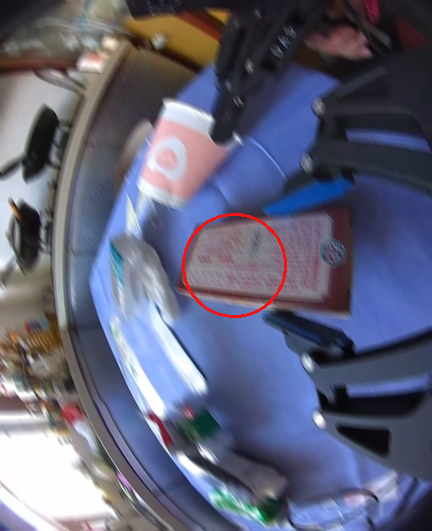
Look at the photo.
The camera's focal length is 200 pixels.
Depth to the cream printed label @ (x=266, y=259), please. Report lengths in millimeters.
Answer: 113
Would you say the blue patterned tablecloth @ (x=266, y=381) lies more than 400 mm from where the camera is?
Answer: No.
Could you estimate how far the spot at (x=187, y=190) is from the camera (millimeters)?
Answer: 168
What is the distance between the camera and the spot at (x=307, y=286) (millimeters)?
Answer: 93
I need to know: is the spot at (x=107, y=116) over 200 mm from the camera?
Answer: Yes.
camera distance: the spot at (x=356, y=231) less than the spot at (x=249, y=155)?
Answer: Yes.
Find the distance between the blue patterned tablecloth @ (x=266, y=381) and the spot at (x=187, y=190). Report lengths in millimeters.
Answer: 178
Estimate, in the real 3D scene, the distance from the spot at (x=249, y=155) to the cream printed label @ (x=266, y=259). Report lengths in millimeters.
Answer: 104
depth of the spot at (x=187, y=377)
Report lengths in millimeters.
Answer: 217
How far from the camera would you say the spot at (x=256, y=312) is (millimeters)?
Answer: 158
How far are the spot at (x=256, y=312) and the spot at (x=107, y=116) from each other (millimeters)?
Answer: 655
